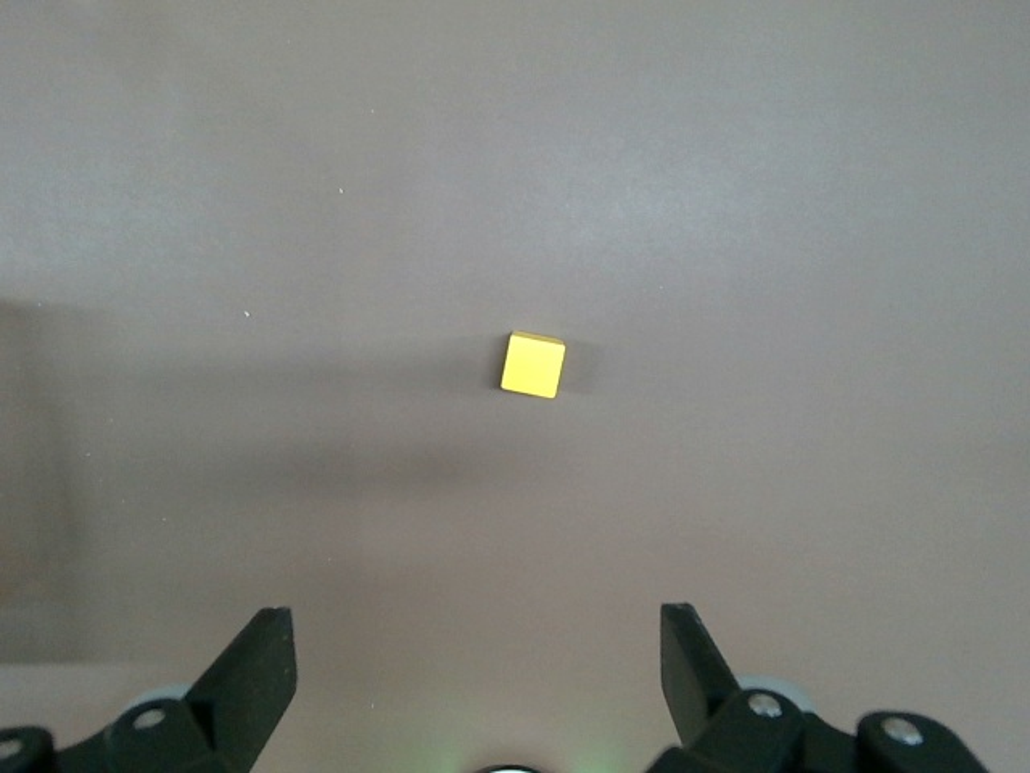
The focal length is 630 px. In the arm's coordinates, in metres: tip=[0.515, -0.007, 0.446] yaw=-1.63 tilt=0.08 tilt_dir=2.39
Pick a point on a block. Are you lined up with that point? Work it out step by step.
Block: at (535, 358)
Where the gripper would land: (524, 376)
Gap right in the picture ≈ 0.010 m
Gap up in the picture ≈ 0.017 m
Picture right, in the arm's axes = (cos(yaw), sin(yaw)) = (cos(-1.63), sin(-1.63)) = (-0.059, -0.998)
Picture up, in the arm's axes = (-sin(yaw), cos(yaw)) = (0.998, -0.059)
Move = gap right * picture right + gap up * picture up = 0.010 * (-0.059, -0.998) + 0.017 * (0.998, -0.059) = (0.016, -0.011) m
Target = tip + move = (0.515, -0.007) + (0.016, -0.011) = (0.531, -0.018) m
Length of the move = sqrt(0.016^2 + (-0.011)^2) = 0.019 m
Lined up (within 0.02 m)? 0.019 < 0.02, so yes
